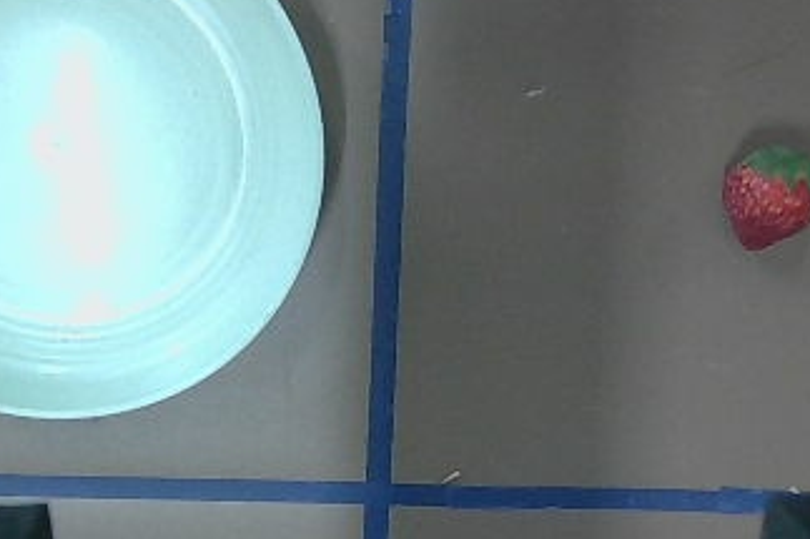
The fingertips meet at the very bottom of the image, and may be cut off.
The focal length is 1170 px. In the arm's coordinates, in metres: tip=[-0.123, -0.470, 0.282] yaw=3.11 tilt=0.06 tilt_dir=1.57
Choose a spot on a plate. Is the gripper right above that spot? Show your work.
Plate: pixel (41, 129)
Going straight down, the gripper lands at: (367, 145)
Offset right in the picture ≈ -0.119 m
Offset up in the picture ≈ 0.008 m
Picture right, in the arm's axes = (cos(yaw), sin(yaw)) = (cos(3.11), sin(3.11)) = (-1.000, 0.032)
Picture up, in the arm's axes = (-sin(yaw), cos(yaw)) = (-0.032, -1.000)
Move = offset right × picture right + offset up × picture up = -0.119 × (-1.000, 0.032) + 0.008 × (-0.032, -1.000) = (0.119, -0.012) m
New position = tip + move = (-0.123, -0.470) + (0.119, -0.012) = (-0.004, -0.482) m
Length of the move = √(0.119² + (-0.012)²) = 0.120 m
Lined up (within 0.02 m)? 0.120 ≥ 0.02, so no
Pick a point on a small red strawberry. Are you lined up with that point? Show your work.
Small red strawberry: pixel (771, 186)
Going straight down, the gripper lands at: (367, 145)
Offset right in the picture ≈ 0.141 m
Offset up in the picture ≈ -0.013 m
Picture right, in the arm's axes = (cos(yaw), sin(yaw)) = (cos(3.11), sin(3.11)) = (-1.000, 0.032)
Picture up, in the arm's axes = (-sin(yaw), cos(yaw)) = (-0.032, -1.000)
Move = offset right × picture right + offset up × picture up = 0.141 × (-1.000, 0.032) + (-0.013) × (-0.032, -1.000) = (-0.141, 0.018) m
New position = tip + move = (-0.123, -0.470) + (-0.141, 0.018) = (-0.264, -0.452) m
Length of the move = √((-0.141)² + 0.018²) = 0.142 m
Lined up (within 0.02 m)? 0.142 ≥ 0.02, so no
